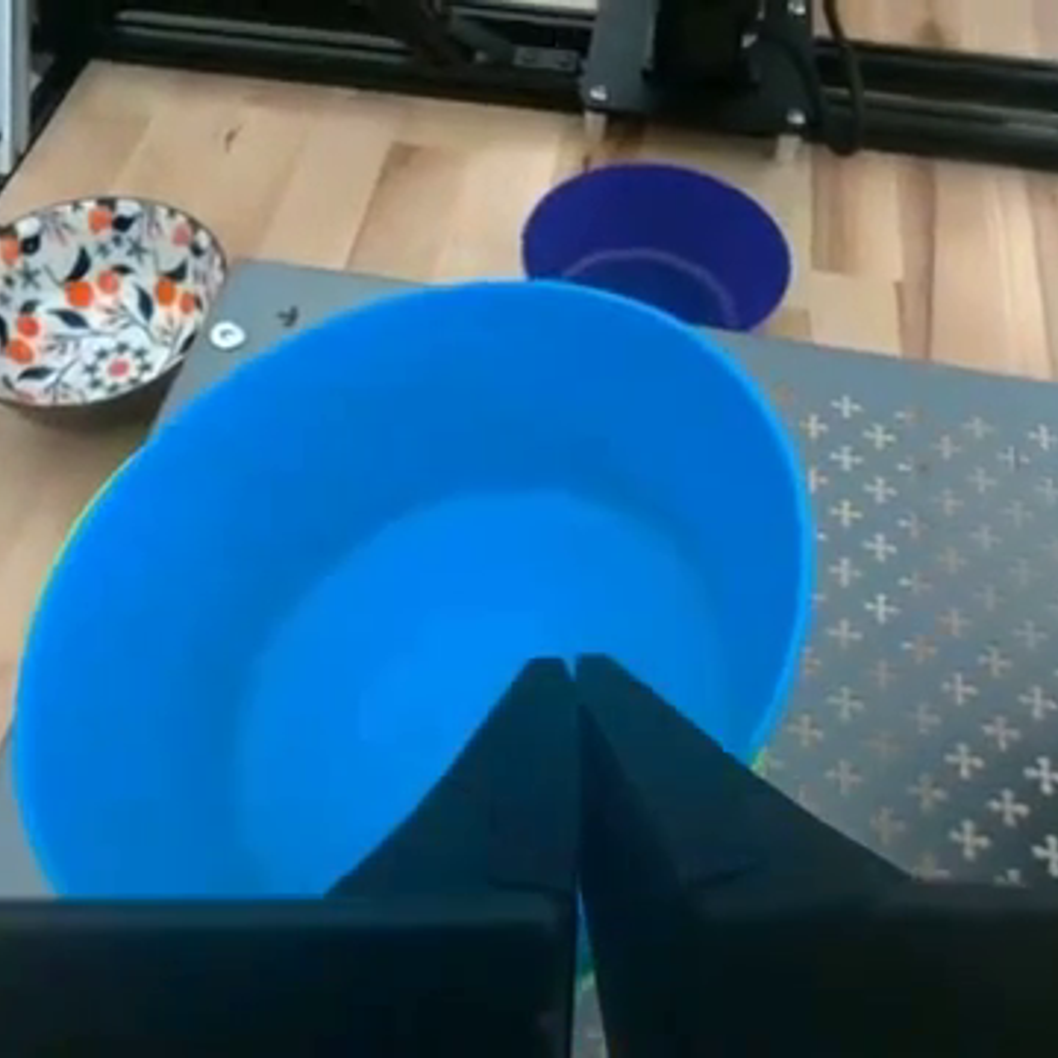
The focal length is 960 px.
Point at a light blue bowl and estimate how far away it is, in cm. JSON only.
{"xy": [477, 486], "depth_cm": 17.0}
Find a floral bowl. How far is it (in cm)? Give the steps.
Position in the image: (80, 292)
Endpoints: (24, 406), (123, 196)
Size in pixels = √((123 − 24)² + (406 − 196)²) = 232 px
Real size ≈ 10.3 cm
Distance = focal length × real size ÷ size in pixels = 960 × 10.3 ÷ 232 = 42.6 cm
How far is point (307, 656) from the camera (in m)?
0.17
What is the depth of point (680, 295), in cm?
46.3
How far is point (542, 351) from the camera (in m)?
0.15
